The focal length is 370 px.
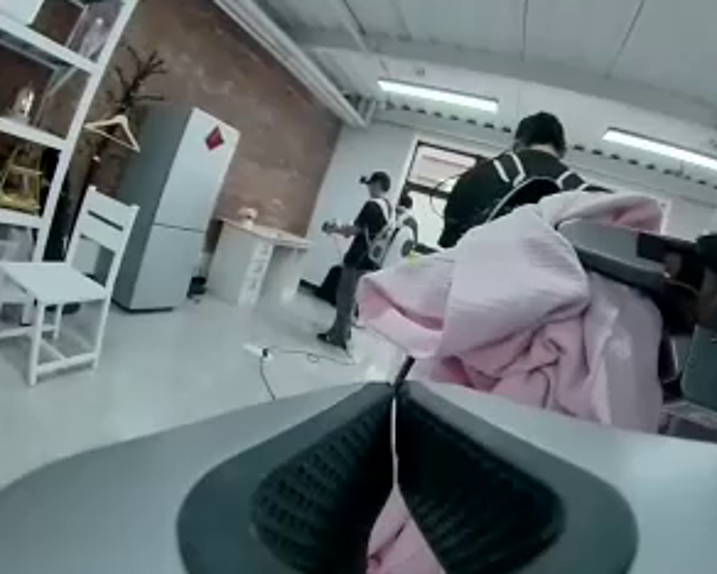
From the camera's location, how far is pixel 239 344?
10.941 feet

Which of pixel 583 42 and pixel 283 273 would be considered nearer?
pixel 583 42

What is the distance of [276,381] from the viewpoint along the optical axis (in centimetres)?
296.4

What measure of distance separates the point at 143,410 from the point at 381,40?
418.7 cm

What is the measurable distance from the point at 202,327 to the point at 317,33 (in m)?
3.639

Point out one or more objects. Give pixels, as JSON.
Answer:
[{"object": "cloth", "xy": [519, 295]}]

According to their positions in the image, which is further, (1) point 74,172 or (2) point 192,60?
(2) point 192,60

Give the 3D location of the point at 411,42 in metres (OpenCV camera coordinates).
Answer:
(0.567, -2.728, 3.540)

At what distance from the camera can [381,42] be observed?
12.001ft

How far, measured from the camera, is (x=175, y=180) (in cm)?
283.9

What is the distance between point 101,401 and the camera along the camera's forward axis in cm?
192.0

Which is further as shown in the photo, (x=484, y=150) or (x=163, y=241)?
(x=484, y=150)

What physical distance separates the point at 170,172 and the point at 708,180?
6.541 m

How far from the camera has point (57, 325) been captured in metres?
2.081

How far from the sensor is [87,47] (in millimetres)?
1772

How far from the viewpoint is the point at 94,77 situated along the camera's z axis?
70.57 inches

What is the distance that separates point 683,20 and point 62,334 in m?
4.944

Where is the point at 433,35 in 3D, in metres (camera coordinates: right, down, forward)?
(0.776, -2.657, 3.291)
